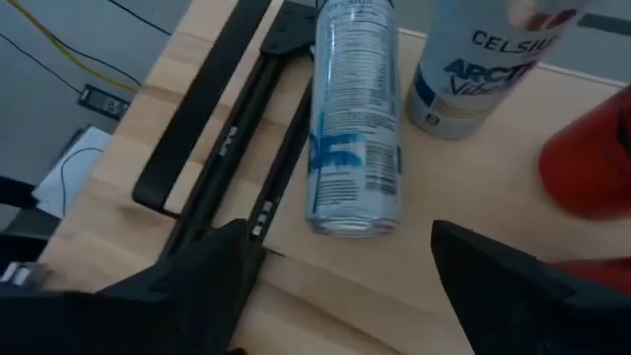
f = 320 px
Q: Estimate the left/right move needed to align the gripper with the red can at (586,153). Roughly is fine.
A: 5 inches to the right to line up with the red can at (586,153).
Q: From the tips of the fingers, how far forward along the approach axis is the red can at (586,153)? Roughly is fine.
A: That'd be 3 inches.
